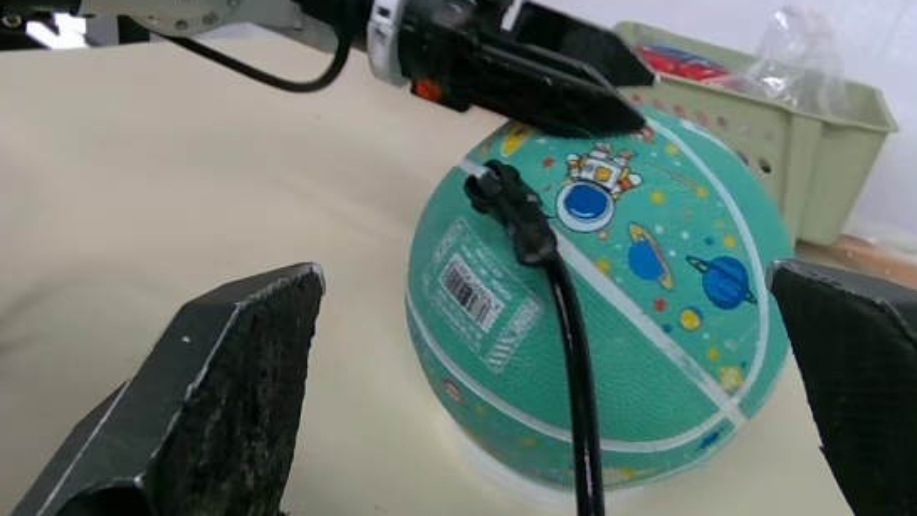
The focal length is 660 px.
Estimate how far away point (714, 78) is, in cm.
65.2
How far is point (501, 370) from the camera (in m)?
0.23
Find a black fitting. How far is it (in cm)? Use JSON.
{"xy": [509, 204], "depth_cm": 22.6}
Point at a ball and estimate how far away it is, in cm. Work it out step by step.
Position in the image: (650, 316)
Opposite edges: (586, 139), (618, 486)
Size in pixels = sqrt((618 - 586)^2 + (486 - 139)^2) = 348 px
Real size: about 13.0 cm
Distance = focal length * real size / size in pixels = 660 * 13.0 / 348 = 24.7 cm
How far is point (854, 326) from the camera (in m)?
0.08
